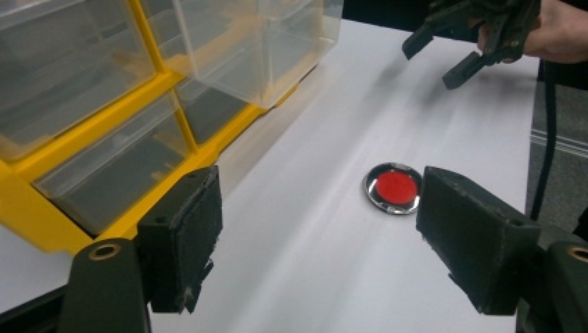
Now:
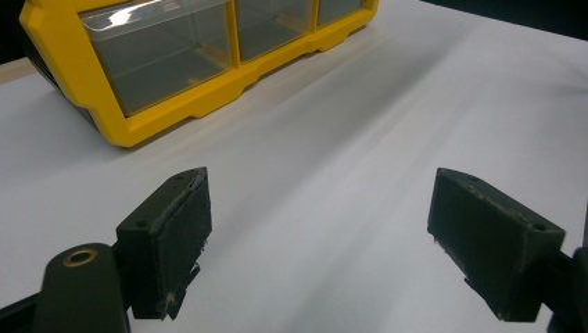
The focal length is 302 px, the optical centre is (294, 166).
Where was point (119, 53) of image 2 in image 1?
[79, 195]
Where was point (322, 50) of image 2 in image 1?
[276, 105]
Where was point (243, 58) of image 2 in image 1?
[199, 142]
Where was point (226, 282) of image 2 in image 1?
out of view
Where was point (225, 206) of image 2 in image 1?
[207, 307]
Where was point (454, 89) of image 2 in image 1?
[406, 127]
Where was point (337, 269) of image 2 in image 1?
out of view
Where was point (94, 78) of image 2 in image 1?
[60, 226]
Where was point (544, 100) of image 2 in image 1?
[488, 124]
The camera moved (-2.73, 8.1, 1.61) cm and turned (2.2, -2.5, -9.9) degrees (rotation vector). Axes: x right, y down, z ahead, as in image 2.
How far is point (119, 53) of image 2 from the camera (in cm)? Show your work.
Same point in image 1: (79, 195)
Lens distortion: small
Corrected for the turn = (79, 195) rotated by (-2.2, 2.5, 9.9) degrees = (95, 170)
Parallax in y = 170 - 53 = 117 px
Pixels from centre = 170 - 166 = 4 px
Depth = (focal length * move down - pixels from centre * move ahead) / parallax = (302 * 8.1 - 4 * 1.61) / 117 = (2446.2 - 6.44) / 117 = 2439.76 / 117 = 20.9 cm
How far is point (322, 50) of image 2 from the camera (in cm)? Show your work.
Same point in image 1: (276, 105)
Lens distortion: small
Corrected for the turn = (276, 105) rotated by (-2.2, 2.5, 9.9) degrees = (299, 116)
Parallax in y = 116 - 50 = 66 px
Pixels from centre = 116 - 166 = -50 px
Depth = (focal length * move down - pixels from centre * move ahead) / parallax = (302 * 8.1 - (-50) * 1.61) / 66 = (2446.2 - (-80.5)) / 66 = 2526.7 / 66 = 38.3 cm
